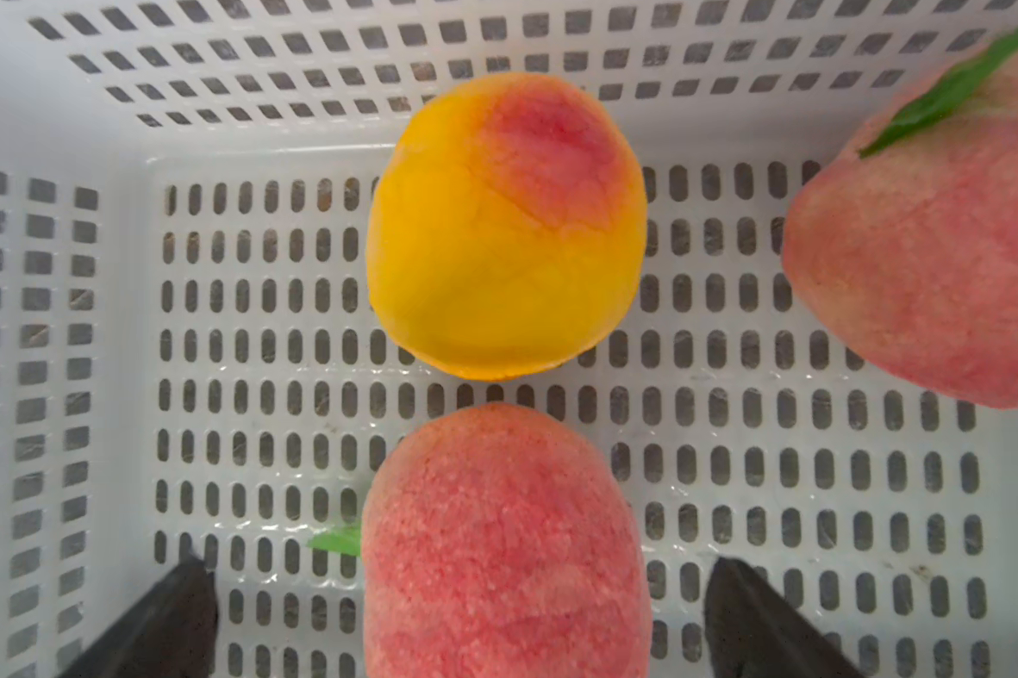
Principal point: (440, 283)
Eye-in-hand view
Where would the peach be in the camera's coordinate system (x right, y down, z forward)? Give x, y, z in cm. (1.0, 6.0, 11.5)
